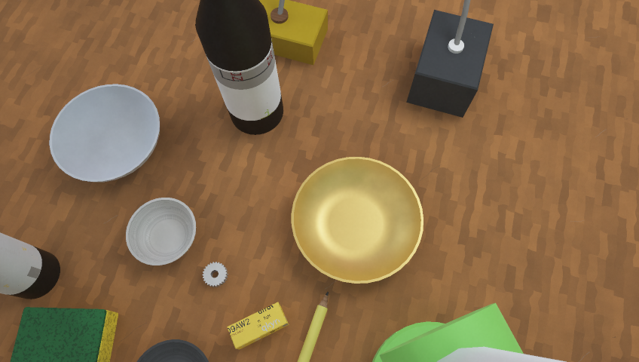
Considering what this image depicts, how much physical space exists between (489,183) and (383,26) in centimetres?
29.0

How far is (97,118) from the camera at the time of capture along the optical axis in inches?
25.35

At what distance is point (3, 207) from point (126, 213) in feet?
0.54

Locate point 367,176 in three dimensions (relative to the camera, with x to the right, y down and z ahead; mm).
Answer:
(62, -6, 600)

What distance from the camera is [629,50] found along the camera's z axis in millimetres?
683

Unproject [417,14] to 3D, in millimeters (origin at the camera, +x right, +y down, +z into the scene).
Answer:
(153, -258, 714)

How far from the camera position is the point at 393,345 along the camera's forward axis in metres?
0.50

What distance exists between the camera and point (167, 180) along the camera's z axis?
619 mm

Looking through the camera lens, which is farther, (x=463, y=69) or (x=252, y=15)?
(x=463, y=69)

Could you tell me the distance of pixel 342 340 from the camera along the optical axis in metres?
0.54

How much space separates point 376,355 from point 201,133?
37.0 centimetres

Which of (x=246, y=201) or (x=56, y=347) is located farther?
(x=246, y=201)

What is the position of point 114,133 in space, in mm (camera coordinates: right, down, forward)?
(-286, -66, 642)

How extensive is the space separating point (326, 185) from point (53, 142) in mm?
360

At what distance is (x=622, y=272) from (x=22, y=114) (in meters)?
0.83

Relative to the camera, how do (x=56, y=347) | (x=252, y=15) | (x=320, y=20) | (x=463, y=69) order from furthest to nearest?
(x=320, y=20), (x=463, y=69), (x=56, y=347), (x=252, y=15)

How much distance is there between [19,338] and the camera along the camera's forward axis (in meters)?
0.51

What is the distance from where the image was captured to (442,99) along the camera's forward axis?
24.41 inches

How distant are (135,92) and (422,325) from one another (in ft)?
1.56

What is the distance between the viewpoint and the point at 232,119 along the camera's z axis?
0.63 m

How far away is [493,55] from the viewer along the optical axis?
684 millimetres

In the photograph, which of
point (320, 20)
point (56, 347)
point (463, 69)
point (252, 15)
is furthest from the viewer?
point (320, 20)

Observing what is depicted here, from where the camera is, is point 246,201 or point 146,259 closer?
point 146,259
